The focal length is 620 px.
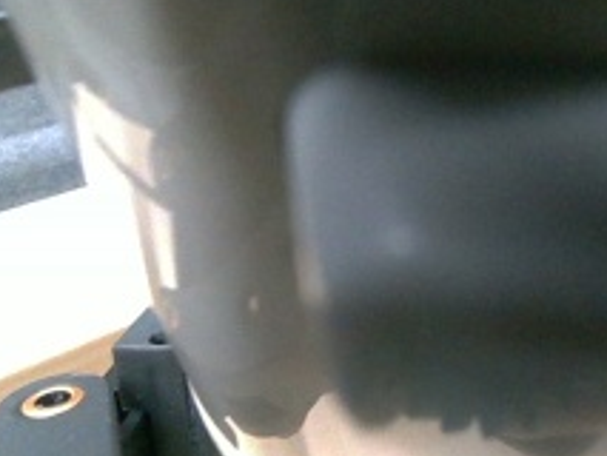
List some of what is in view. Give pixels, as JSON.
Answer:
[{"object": "roll", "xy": [232, 169]}]

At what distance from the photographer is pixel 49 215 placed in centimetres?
43.2

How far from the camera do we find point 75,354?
34.6 centimetres

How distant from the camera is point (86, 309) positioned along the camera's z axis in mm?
369

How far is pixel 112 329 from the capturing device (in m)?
0.357

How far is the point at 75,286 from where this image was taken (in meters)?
0.383

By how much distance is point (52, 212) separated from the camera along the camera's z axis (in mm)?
434
